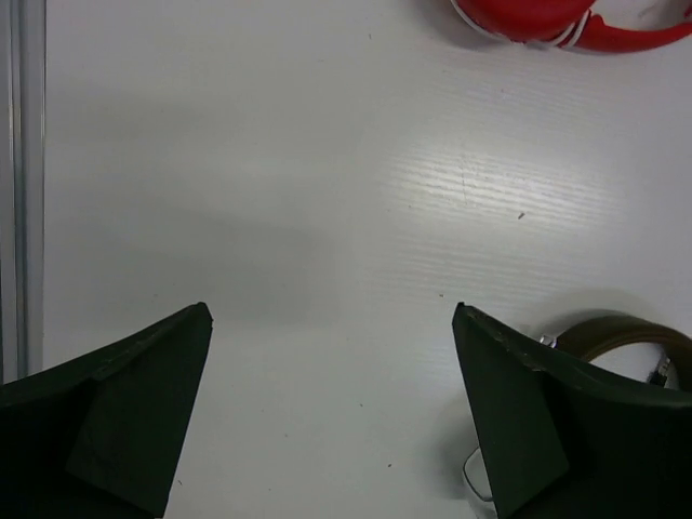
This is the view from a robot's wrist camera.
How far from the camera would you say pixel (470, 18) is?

Estimated at 23.3 centimeters.

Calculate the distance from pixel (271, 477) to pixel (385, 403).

About 10.3 centimeters, straight-line.

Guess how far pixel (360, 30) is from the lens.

Maybe 25.6 centimeters.

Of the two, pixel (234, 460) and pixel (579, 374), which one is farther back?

I think pixel (234, 460).

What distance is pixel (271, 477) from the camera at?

It's 31.8 centimeters away.

